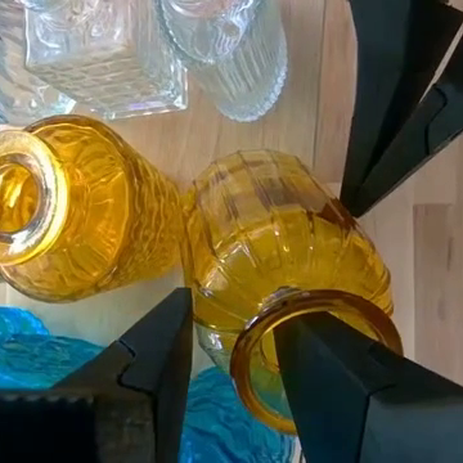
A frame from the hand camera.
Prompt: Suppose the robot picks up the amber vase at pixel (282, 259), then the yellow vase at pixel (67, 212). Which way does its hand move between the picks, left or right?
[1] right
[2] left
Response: 2

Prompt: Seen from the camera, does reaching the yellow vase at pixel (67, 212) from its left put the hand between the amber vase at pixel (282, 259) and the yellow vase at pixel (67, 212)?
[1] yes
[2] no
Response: 2

